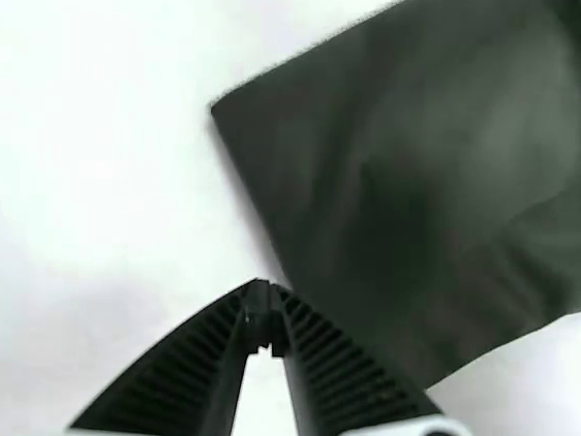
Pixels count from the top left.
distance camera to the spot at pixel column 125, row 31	24 centimetres
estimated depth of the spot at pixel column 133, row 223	22 centimetres
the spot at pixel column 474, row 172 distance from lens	20 centimetres
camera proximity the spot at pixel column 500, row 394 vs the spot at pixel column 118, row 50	the spot at pixel column 500, row 394
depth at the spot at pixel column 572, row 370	20 centimetres
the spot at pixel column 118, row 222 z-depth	23 centimetres
